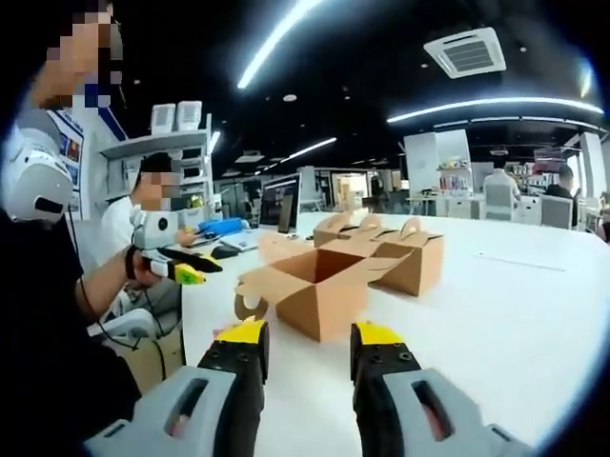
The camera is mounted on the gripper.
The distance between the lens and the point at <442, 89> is two hundred seventeen centimetres.
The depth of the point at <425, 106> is two hundred ninety-three centimetres.
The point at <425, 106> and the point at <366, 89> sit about one hundred thirty-eight centimetres from each other.
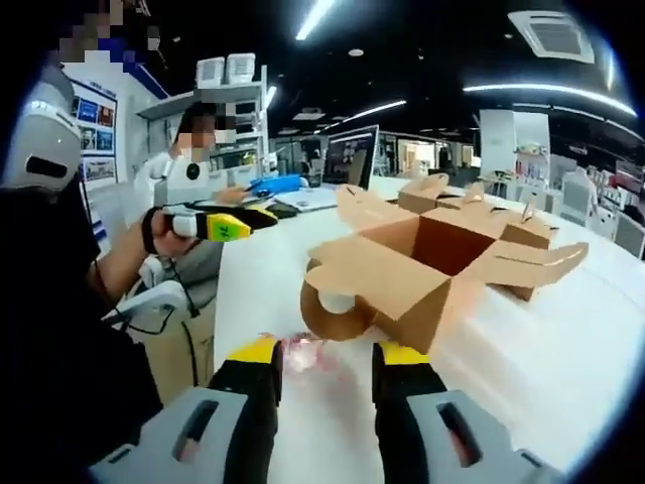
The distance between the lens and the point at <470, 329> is sixteen centimetres.
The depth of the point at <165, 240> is twenty-two centimetres.
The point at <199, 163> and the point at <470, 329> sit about thirty-eight centimetres from each other.
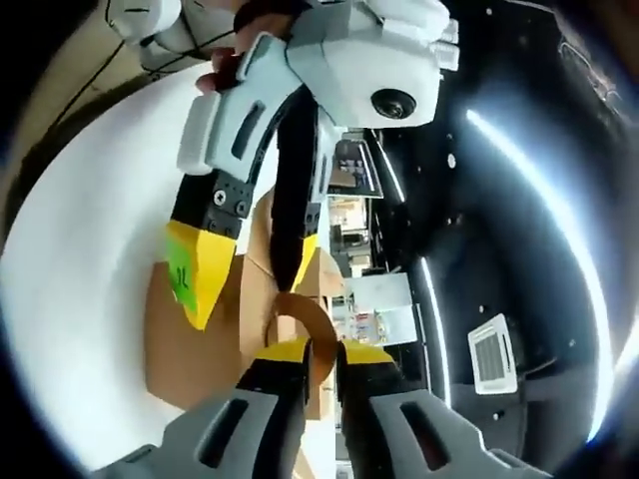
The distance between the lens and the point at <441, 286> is three hundred forty-six centimetres.
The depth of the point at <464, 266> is two hundred seventy-one centimetres.
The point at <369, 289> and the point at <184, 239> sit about five hundred thirty-four centimetres from each other.
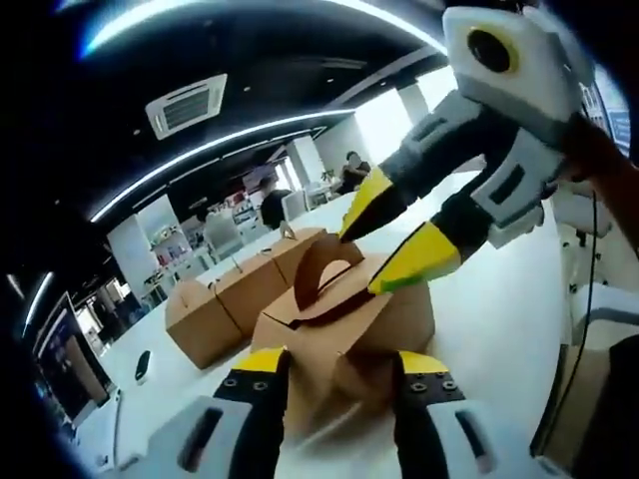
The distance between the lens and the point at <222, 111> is two hundred thirty centimetres.
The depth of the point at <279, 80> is two hundred twenty-two centimetres.
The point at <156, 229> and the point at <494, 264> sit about four hundred forty-three centimetres from each other.
